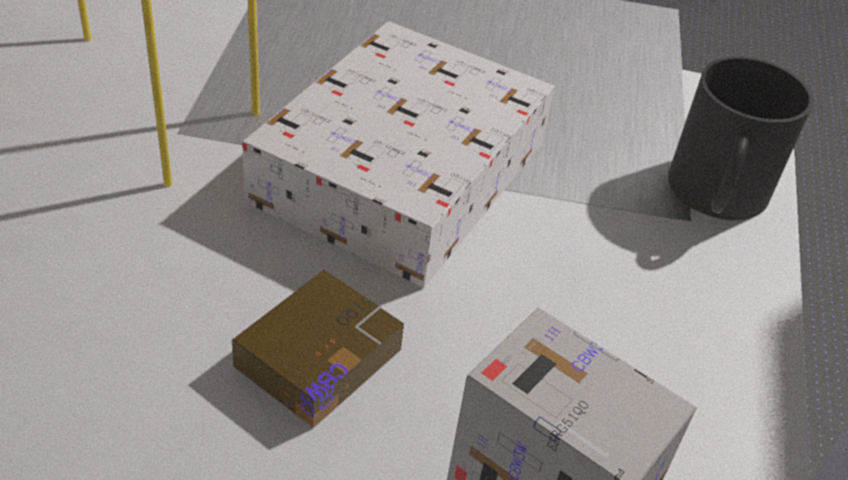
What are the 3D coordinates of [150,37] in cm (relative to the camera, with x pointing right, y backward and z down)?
(-19.1, -68.6, -14.1)

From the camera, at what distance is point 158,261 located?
2.372 feet

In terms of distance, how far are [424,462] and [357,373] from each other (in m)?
0.072

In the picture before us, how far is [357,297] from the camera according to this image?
675mm

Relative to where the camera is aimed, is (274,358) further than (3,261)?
No

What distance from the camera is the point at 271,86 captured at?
0.890 metres

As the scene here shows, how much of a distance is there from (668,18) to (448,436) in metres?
0.594

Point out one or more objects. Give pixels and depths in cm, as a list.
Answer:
- mug (738,137): 74.9 cm

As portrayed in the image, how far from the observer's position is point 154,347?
2.184 feet

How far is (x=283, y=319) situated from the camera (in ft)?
2.148

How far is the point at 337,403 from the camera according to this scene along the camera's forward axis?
2.100 feet

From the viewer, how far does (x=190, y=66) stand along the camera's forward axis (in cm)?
90.2

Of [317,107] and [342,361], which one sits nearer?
[342,361]

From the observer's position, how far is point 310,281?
682mm

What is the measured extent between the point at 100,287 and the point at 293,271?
0.137 meters

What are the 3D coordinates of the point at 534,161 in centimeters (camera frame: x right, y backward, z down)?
(9.5, -84.6, -6.7)

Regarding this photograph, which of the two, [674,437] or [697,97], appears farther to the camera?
[697,97]

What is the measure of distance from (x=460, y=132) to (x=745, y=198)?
0.786ft
